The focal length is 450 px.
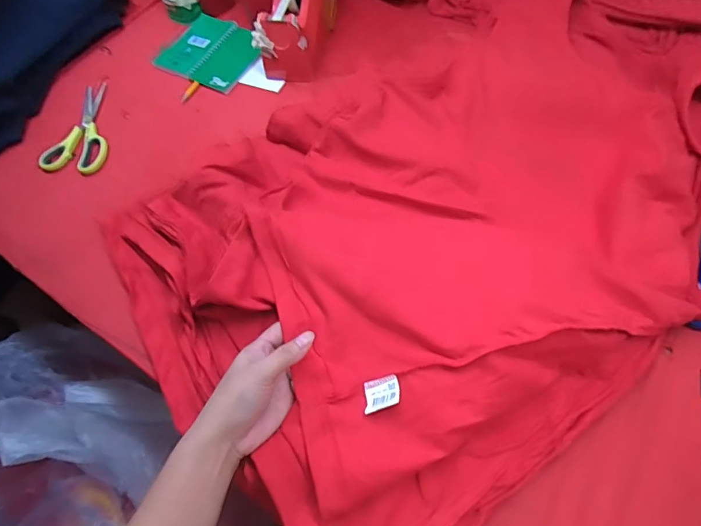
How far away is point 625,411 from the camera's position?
0.395 m

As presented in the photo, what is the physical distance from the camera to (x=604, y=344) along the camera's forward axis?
0.387 metres

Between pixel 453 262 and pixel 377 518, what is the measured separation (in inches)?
9.31

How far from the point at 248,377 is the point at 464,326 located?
19.1 centimetres

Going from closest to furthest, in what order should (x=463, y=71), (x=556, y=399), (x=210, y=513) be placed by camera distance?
(x=210, y=513), (x=556, y=399), (x=463, y=71)

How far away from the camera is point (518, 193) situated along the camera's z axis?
0.498 meters

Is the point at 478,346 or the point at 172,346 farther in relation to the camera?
the point at 172,346

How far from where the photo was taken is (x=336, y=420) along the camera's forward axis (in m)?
0.397

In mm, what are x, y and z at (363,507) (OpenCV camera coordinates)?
(12, 211, 382)

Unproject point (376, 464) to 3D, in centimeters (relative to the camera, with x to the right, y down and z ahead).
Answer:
(2.3, 17.3, 38.1)

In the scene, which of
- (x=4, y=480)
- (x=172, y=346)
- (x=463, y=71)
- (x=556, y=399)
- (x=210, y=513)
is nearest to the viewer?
(x=210, y=513)

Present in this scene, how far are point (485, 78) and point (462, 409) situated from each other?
0.401 m

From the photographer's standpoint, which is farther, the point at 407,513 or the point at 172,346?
the point at 172,346

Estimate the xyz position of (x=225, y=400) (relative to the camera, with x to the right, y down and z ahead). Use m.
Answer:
(-0.101, 0.113, 0.376)

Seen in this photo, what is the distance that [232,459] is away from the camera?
0.374 m

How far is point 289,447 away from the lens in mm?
394

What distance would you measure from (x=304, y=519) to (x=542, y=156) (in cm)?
44.8

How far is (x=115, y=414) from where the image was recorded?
0.630 metres

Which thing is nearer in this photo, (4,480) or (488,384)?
(488,384)

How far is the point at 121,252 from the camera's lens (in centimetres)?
56.8

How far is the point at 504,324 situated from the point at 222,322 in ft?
0.948

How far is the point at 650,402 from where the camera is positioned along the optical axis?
39.5 centimetres

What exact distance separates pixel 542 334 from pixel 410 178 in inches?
9.52
